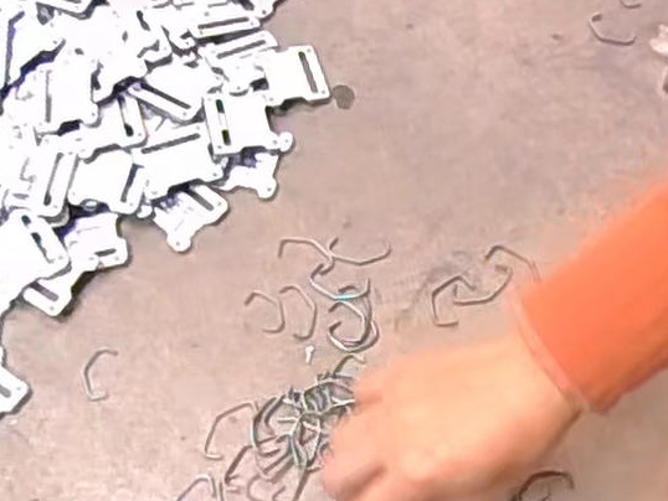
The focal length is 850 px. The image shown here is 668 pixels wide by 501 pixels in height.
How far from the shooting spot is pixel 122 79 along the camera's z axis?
572 millimetres

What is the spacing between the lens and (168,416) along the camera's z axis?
490 millimetres

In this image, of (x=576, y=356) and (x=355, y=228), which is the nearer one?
(x=576, y=356)

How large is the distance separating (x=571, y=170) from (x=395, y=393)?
0.750ft

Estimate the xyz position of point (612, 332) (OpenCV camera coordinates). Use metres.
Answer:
(0.114, 0.034, 0.345)

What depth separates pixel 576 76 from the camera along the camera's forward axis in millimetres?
586

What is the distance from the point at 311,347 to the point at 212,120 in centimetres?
17.0

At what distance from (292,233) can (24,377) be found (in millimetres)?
177

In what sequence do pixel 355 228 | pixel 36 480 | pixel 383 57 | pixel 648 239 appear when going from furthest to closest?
pixel 383 57 > pixel 355 228 > pixel 36 480 > pixel 648 239

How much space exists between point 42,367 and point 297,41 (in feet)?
0.917

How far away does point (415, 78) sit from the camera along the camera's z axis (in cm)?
59.3

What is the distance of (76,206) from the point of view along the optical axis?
0.543m

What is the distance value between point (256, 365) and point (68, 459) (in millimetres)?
113

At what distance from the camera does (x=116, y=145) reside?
556 millimetres

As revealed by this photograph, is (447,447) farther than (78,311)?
No

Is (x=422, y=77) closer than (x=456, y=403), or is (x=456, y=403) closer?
(x=456, y=403)

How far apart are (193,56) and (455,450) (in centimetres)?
34.8

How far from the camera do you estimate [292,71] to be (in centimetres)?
59.3

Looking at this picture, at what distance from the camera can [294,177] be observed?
56.0 cm

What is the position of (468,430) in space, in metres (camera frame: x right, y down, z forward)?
(0.059, 0.079, 0.375)

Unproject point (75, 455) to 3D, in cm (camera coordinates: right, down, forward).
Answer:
(-14.2, 11.3, 48.3)

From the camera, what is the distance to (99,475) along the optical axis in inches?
18.77

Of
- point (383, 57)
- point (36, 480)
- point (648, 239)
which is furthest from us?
point (383, 57)
